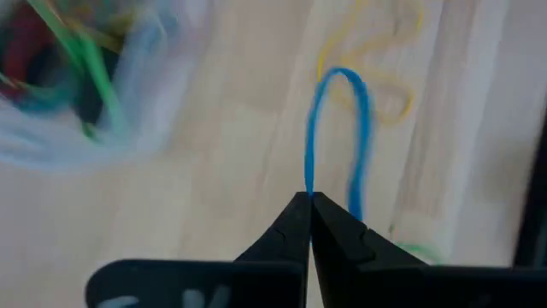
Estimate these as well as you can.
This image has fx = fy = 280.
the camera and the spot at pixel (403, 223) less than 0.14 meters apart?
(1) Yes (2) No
(2) No
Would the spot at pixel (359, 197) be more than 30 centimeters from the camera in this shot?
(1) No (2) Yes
(1) No
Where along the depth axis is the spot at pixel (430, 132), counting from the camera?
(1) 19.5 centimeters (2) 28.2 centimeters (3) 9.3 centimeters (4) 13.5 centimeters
(1) 19.5 centimeters
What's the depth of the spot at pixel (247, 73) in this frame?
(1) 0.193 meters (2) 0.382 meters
(1) 0.193 meters
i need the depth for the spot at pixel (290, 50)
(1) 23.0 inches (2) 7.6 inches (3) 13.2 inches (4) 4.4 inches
(2) 7.6 inches
